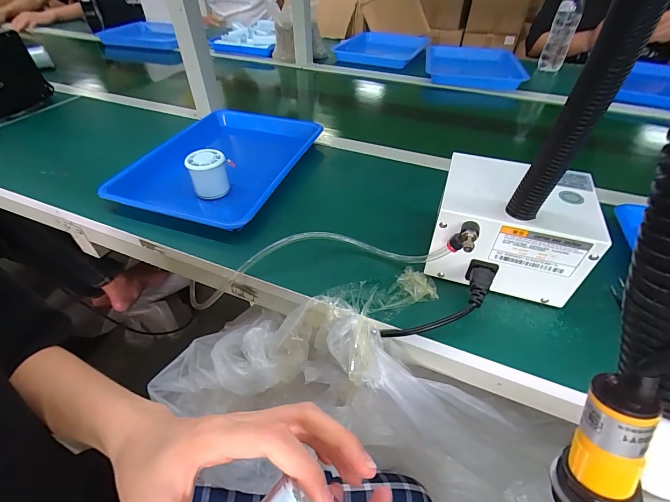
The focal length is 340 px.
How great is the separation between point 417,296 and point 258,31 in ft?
3.931

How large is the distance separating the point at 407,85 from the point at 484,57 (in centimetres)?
31.3

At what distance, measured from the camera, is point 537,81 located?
107.6 cm

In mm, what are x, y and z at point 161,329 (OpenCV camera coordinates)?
(-584, 263, 1150)

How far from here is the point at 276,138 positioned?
27.69 inches

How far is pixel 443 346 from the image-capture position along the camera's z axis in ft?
1.187

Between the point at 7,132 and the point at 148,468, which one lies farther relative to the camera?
the point at 7,132

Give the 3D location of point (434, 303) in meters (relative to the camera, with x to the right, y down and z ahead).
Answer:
(0.114, 0.061, 0.391)

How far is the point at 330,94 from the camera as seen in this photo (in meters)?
1.005

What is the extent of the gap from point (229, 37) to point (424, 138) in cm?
82.6

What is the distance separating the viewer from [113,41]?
124.1 centimetres

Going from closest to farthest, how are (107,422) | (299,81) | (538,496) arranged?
(107,422) → (538,496) → (299,81)

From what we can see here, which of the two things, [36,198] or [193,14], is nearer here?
[36,198]

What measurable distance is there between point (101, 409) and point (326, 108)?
1.013m

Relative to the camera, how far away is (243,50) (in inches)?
44.07

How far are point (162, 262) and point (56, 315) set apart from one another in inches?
7.02

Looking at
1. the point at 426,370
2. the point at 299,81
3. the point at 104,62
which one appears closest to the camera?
the point at 426,370

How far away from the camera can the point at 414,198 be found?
0.546 metres

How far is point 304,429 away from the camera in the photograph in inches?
7.44

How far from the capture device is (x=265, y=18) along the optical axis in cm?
115.8

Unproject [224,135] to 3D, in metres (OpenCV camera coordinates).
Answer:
(-0.238, -0.249, 0.737)

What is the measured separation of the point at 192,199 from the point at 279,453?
0.462m

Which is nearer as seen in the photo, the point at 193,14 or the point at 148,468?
the point at 148,468
